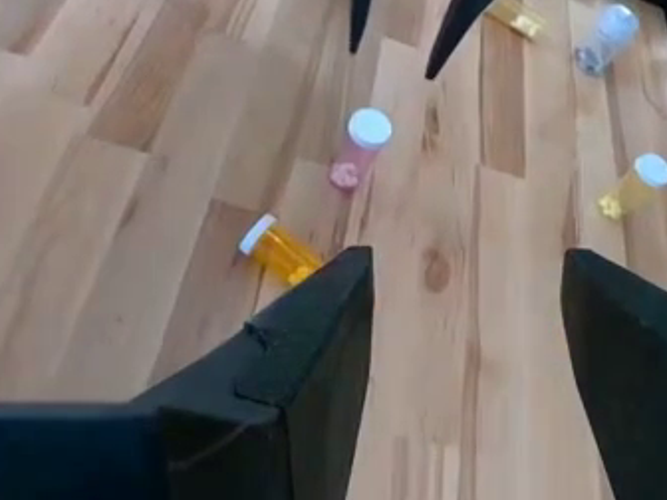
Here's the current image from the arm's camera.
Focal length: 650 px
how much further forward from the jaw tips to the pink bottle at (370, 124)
285 mm
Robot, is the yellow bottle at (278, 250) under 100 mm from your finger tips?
no
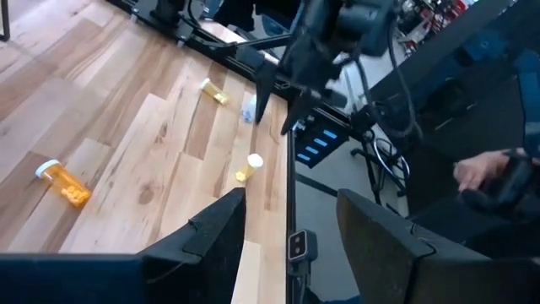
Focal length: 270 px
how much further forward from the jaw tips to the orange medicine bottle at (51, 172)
208 mm
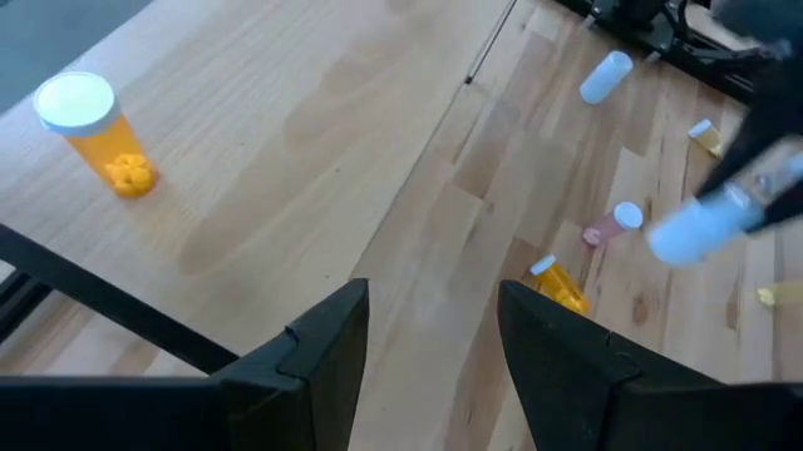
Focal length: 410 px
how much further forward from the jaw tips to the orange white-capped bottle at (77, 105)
61 mm
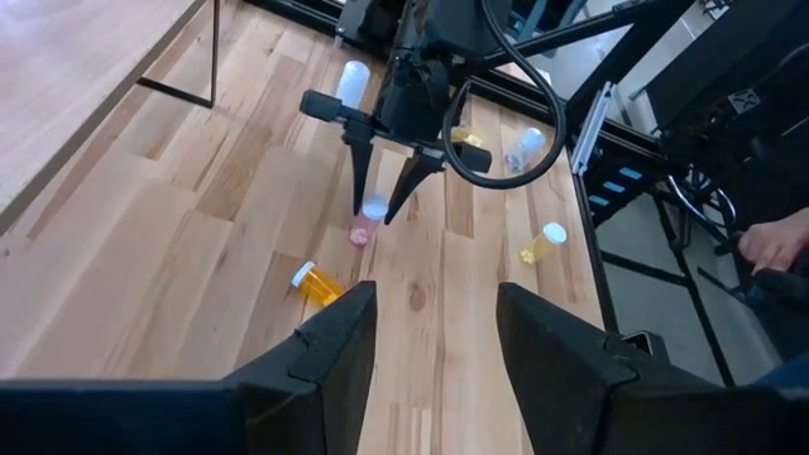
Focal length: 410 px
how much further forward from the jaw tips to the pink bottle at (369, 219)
281 mm
